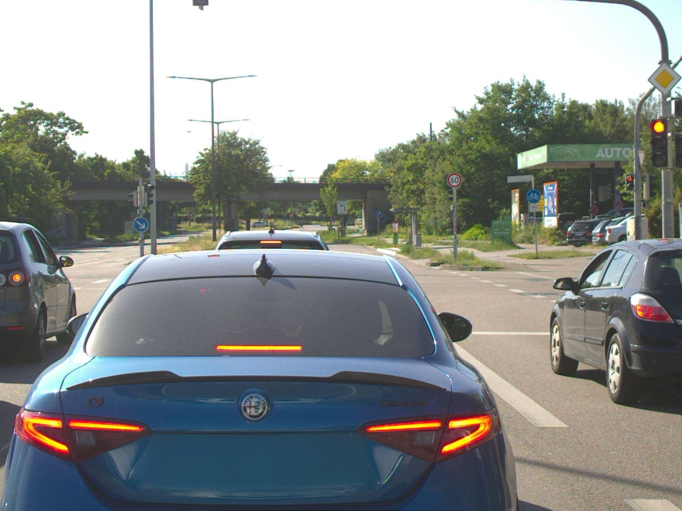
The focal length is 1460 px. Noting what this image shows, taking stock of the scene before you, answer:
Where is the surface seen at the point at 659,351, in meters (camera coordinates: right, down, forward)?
(2.67, 0.80, 12.28)

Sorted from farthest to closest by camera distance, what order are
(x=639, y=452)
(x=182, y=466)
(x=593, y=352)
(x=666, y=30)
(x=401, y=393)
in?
(x=666, y=30) > (x=593, y=352) > (x=639, y=452) > (x=401, y=393) > (x=182, y=466)

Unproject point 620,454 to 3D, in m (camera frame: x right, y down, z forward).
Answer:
(1.92, 1.36, 10.06)

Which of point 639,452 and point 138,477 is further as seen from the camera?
point 639,452

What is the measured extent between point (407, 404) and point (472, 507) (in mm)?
378

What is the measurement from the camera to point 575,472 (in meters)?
9.23

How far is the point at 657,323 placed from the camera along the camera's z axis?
1231 cm

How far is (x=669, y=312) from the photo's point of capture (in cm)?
1231

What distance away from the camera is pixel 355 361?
4.84 metres

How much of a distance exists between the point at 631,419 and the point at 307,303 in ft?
23.7

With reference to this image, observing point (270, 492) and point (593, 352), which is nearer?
point (270, 492)

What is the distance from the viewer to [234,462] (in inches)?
177

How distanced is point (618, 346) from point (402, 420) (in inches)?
328

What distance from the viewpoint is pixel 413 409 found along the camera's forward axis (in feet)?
15.2

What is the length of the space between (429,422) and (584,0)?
21.0 metres

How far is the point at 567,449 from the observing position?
10170 mm

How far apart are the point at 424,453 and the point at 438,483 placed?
104 mm

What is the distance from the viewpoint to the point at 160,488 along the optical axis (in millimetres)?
4562

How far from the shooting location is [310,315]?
4.72 m

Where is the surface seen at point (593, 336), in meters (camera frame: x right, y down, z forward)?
(2.42, 0.77, 14.02)

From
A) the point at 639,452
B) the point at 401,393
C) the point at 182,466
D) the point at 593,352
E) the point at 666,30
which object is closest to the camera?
the point at 182,466

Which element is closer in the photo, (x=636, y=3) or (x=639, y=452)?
(x=639, y=452)

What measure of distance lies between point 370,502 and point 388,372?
476 mm
